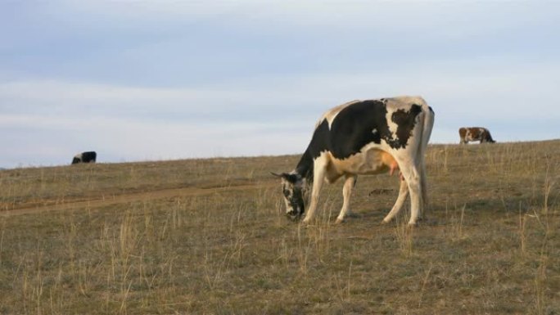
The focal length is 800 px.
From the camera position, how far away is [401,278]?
9359mm

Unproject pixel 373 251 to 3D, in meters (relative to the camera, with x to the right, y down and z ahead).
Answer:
(1.30, 1.30, 11.04)

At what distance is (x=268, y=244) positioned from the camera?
1212 centimetres

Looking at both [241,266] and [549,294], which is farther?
[241,266]

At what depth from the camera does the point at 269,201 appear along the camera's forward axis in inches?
687

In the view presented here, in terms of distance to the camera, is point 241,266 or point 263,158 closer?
point 241,266

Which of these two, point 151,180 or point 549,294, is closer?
point 549,294

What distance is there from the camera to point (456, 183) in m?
18.5

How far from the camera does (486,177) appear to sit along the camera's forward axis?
19.4 metres

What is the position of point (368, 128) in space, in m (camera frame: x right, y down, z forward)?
(1.54, -0.50, 13.80)

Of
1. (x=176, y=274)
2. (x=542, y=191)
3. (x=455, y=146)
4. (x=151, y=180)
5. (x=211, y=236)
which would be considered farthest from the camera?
(x=455, y=146)

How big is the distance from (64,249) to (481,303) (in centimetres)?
714

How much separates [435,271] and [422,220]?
401 cm

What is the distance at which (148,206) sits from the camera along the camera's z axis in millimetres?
18094

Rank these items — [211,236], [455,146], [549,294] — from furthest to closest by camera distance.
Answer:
1. [455,146]
2. [211,236]
3. [549,294]

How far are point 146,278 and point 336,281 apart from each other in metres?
2.43

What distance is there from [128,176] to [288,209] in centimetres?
1341

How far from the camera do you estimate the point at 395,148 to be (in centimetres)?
1344

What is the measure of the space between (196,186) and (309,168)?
8.42 m

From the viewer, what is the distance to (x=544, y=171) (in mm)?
19922

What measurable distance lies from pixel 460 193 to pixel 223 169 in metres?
12.2

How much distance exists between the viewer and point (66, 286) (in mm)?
9945

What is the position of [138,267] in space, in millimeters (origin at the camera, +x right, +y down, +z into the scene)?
(-1870, 1452, 10555)
